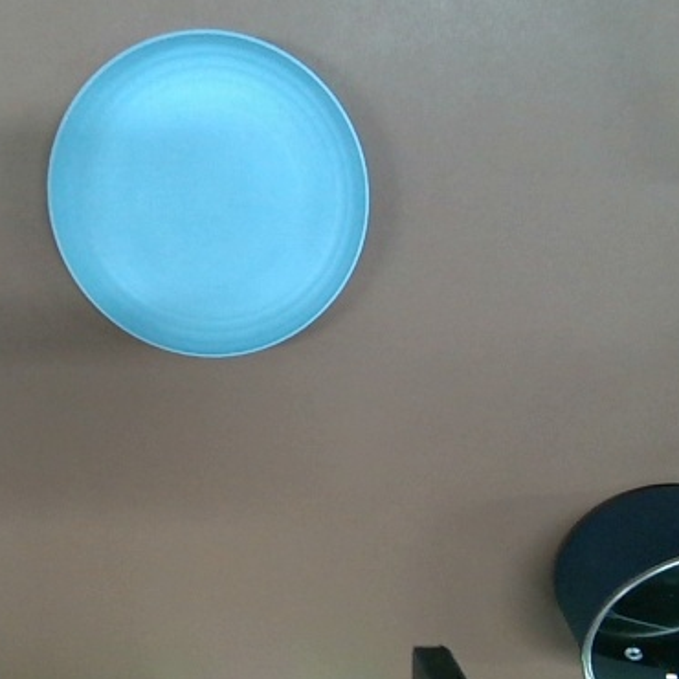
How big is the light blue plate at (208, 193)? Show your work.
True size ≈ 20.1 cm
Edges: (208, 32), (208, 355)
Apparent size = 355 − 32 = 323 px
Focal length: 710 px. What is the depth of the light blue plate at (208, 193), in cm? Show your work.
Depth = focal length × true size ÷ apparent size = 710 × 20.1 ÷ 323 = 44.2 cm
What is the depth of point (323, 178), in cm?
44.8
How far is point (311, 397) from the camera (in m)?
0.518
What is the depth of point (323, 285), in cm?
47.2
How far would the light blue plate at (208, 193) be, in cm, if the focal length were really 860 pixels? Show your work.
Depth = focal length × true size ÷ apparent size = 860 × 20.1 ÷ 323 = 53.5 cm
